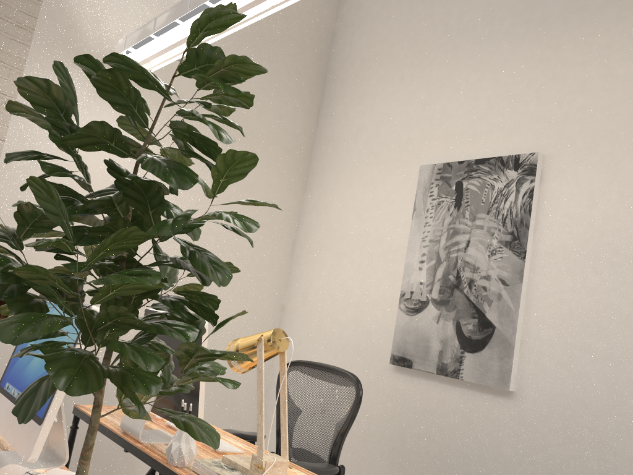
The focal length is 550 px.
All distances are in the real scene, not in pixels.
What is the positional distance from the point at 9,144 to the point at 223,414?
2.07 m

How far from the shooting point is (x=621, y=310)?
2.35m

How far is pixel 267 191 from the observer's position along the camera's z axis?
3865 mm

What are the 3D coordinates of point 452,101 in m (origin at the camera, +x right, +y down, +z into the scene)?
(0.81, -0.87, 3.28)

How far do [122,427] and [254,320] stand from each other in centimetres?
172

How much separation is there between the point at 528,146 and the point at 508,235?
0.49 meters

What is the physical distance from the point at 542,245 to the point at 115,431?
2092 millimetres

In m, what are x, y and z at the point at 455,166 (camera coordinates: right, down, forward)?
(0.78, -0.45, 3.10)

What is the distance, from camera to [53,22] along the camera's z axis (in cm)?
290

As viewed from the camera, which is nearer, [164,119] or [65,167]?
[65,167]

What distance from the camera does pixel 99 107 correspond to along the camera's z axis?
121 inches

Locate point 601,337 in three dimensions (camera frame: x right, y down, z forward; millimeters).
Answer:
(1240, 398, 2387)

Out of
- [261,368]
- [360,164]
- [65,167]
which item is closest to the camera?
[261,368]

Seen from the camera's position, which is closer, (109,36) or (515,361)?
(515,361)

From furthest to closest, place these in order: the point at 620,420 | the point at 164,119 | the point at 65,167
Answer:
the point at 164,119, the point at 65,167, the point at 620,420

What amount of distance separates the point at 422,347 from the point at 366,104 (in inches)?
69.8

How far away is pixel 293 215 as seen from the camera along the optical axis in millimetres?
4029

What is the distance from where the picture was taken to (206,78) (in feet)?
2.64

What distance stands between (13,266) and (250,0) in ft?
5.26

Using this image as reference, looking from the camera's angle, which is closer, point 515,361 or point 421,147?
point 515,361

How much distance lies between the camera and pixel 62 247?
27.1 inches

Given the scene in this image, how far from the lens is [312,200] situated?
401 cm

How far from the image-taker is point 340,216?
3.75 metres
